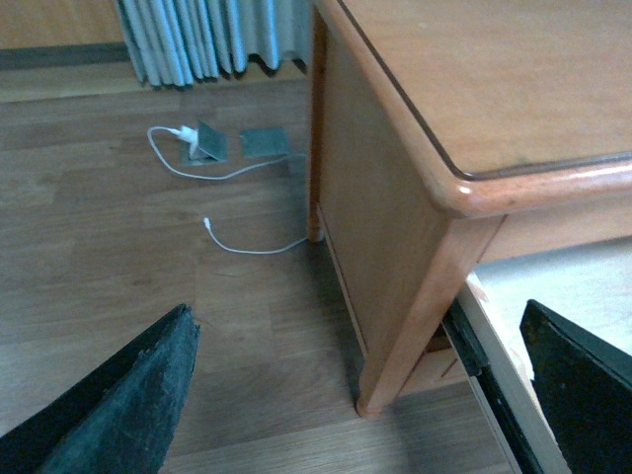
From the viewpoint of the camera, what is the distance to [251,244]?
84.5 cm

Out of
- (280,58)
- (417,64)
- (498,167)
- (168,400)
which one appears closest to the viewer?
(168,400)

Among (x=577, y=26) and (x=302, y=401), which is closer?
(x=577, y=26)

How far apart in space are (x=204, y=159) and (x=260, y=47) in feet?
1.561

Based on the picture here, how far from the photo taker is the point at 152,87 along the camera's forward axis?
1.214m

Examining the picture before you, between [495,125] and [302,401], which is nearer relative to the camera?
[495,125]

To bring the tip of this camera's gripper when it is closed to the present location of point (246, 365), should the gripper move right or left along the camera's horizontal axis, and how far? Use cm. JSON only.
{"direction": "left", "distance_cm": 12.7}

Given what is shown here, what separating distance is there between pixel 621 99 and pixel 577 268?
206 millimetres

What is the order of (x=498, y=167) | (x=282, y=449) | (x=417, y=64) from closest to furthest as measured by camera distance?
(x=498, y=167) < (x=417, y=64) < (x=282, y=449)

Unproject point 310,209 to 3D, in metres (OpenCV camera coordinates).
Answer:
(-0.010, -0.064, 0.773)

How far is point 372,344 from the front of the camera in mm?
430

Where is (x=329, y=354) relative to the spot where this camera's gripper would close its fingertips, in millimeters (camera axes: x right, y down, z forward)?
(15, 174, 590)

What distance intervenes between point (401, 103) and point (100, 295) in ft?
2.341

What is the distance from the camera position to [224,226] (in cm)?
87.4

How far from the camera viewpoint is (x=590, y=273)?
0.400m

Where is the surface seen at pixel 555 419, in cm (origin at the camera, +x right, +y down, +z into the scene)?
(5.3, 3.9, 8.7)

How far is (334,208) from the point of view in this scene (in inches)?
23.33

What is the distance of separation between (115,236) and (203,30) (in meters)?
0.650

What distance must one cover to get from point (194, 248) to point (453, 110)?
0.689m

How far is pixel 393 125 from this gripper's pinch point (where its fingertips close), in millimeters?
176

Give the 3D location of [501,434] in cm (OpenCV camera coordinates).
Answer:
(14.0, 14.4, 29.4)

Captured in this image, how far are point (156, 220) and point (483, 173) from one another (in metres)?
0.807

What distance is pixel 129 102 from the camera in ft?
3.805

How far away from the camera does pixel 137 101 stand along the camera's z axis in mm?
1161

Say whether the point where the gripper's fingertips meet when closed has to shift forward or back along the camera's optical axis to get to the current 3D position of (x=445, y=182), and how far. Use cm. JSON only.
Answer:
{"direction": "forward", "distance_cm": 10.5}

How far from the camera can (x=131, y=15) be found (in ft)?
3.342

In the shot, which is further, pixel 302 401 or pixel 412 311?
pixel 302 401
